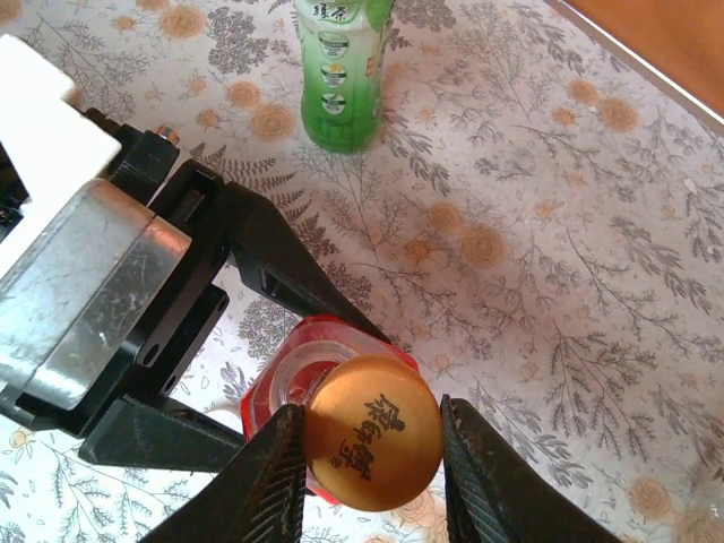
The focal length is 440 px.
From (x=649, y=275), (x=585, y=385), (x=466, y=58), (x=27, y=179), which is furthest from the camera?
(x=466, y=58)

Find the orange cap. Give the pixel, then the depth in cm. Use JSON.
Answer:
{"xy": [373, 436], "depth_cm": 8.8}

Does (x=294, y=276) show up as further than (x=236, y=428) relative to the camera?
No

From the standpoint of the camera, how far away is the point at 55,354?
0.260 feet

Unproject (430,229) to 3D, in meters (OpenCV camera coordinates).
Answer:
(0.056, -0.039, 0.370)

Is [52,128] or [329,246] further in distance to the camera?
[329,246]

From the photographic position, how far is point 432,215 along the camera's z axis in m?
0.37

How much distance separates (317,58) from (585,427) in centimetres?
32.5

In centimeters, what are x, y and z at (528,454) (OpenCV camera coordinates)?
(12.0, 12.9, 31.7)

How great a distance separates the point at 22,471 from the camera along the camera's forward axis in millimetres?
292

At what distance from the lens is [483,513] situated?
0.06m

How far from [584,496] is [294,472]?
309mm

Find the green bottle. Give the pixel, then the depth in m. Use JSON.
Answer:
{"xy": [339, 68], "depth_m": 0.293}

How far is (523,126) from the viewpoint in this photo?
0.41 metres

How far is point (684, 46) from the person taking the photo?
441 mm

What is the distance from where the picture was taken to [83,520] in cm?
28.5

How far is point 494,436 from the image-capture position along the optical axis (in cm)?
7.3

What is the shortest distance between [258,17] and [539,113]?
0.951 feet

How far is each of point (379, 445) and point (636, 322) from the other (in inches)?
13.58
